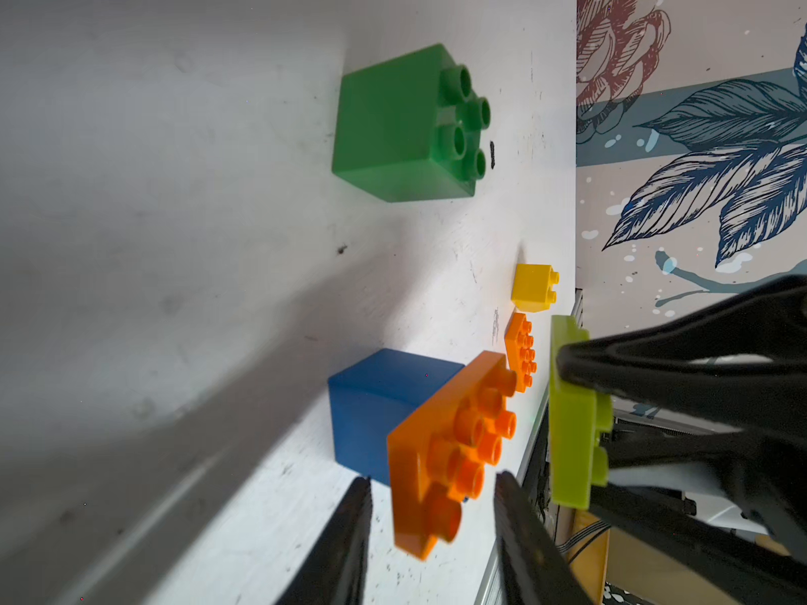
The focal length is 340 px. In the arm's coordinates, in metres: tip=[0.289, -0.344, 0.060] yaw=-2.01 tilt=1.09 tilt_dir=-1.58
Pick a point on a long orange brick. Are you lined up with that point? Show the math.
Long orange brick: pixel (440, 450)
Spot straight below the gripper: (430, 488)
Offset right in the picture ≈ -0.007 m (measured in the arm's xy plane; from this camera angle, the point appears right of the landing spot)
Offset up in the picture ≈ 0.014 m
Picture right, in the arm's axes = (cos(yaw), sin(yaw)) = (cos(-2.01), sin(-2.01)) = (-0.425, -0.905)
Picture up, in the arm's axes = (-sin(yaw), cos(yaw)) = (0.905, -0.425)
Move = offset right × picture right + offset up × picture up = -0.007 × (-0.425, -0.905) + 0.014 × (0.905, -0.425) = (0.016, 0.000) m
Target = tip + move = (0.289, -0.344) + (0.016, 0.000) = (0.305, -0.344) m
Distance to move = √(0.016² + 0.000²) = 0.016 m
Lined up (within 0.02 m)? 0.016 < 0.02, so yes
